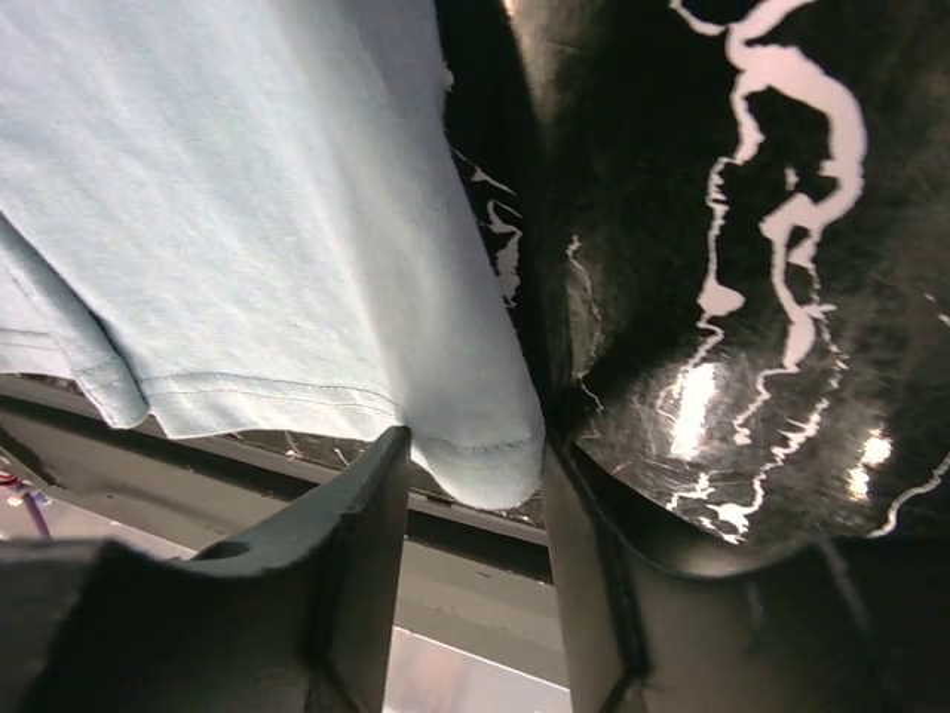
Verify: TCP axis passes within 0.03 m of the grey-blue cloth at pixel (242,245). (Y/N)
N
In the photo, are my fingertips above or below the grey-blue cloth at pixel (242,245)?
below
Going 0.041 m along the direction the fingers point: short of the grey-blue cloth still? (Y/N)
N
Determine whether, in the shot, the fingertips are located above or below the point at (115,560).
above
